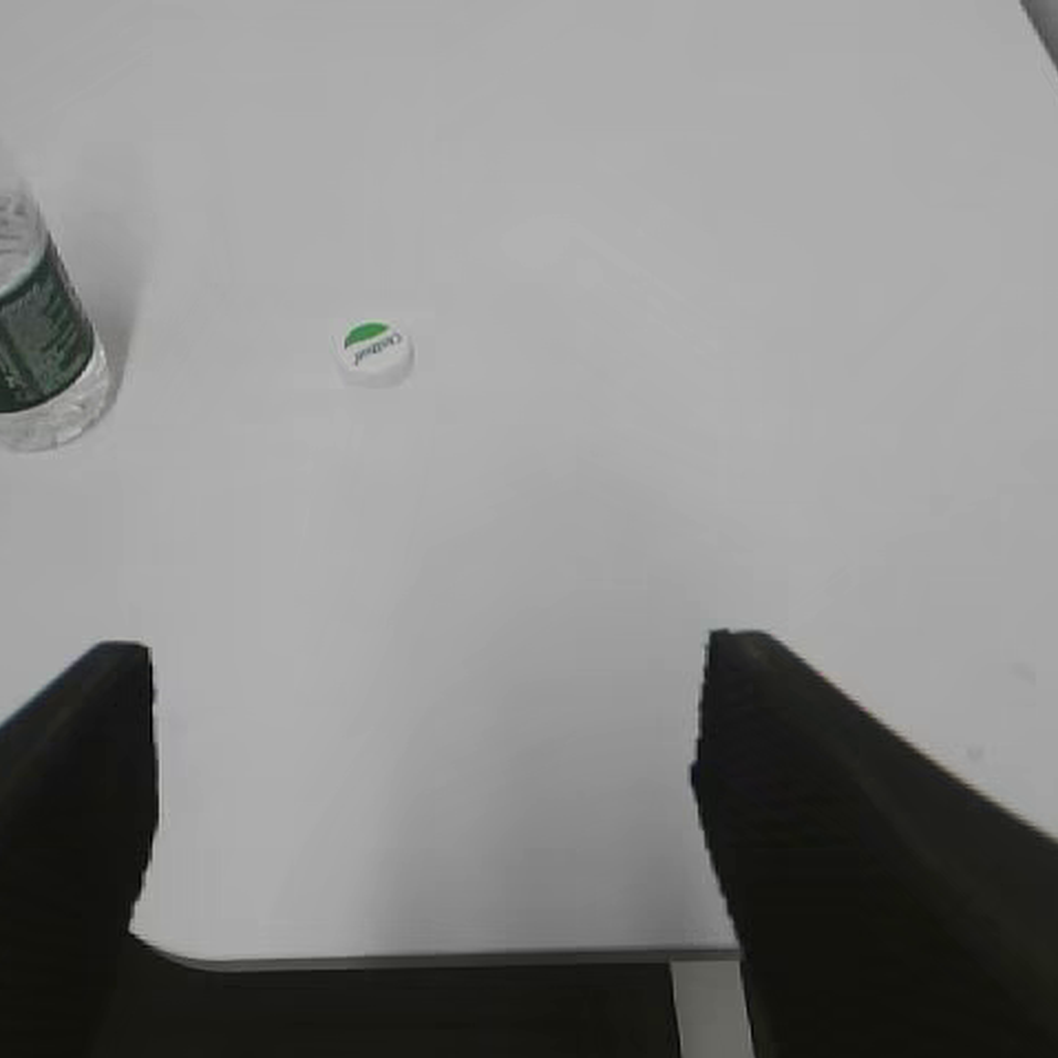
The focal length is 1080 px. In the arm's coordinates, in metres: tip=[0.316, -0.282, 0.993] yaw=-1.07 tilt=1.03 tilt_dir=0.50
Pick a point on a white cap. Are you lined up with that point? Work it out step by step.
White cap: pixel (378, 354)
Where the gripper would land if lowered vertically: (413, 1032)
Offset right in the image: about -0.012 m
Offset up in the image: about 0.242 m
Image right, in the arm's axes = (cos(yaw), sin(yaw)) = (cos(-1.07), sin(-1.07)) = (0.480, -0.877)
Image up, in the arm's axes = (-sin(yaw), cos(yaw)) = (0.877, 0.480)
Move = offset right * image right + offset up * image up = -0.012 * (0.480, -0.877) + 0.242 * (0.877, 0.480) = (0.206, 0.127) m
Target = tip + move = (0.316, -0.282) + (0.206, 0.127) = (0.522, -0.155) m
Length of the move = sqrt(0.206^2 + 0.127^2) = 0.242 m
Lined up (within 0.02 m)? 0.242 >= 0.02, so no
